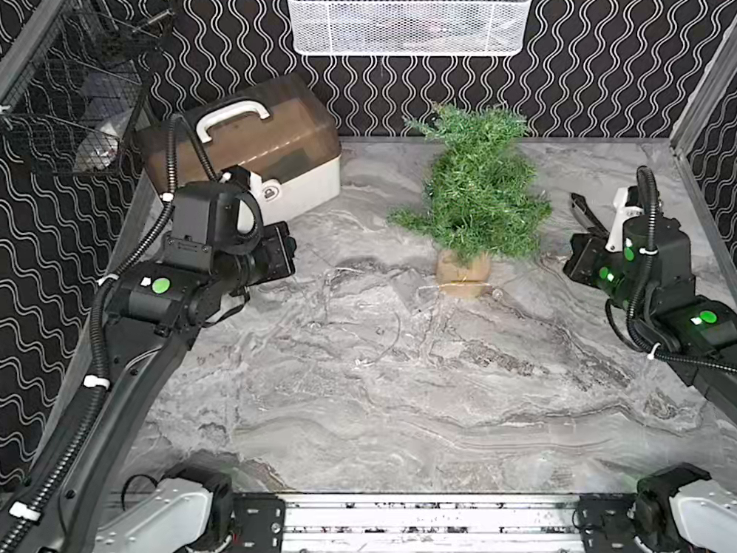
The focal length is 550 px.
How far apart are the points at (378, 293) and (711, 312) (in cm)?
55.7
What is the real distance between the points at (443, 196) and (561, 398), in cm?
38.4
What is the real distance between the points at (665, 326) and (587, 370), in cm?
36.9
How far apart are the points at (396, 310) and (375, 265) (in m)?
0.101
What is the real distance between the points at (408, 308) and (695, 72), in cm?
76.1
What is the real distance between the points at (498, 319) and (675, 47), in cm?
64.1
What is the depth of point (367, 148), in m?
1.221
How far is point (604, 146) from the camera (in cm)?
123.2
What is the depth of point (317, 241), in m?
1.062
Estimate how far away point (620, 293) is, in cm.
65.1
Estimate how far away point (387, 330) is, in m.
0.949
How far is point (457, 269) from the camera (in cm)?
96.4
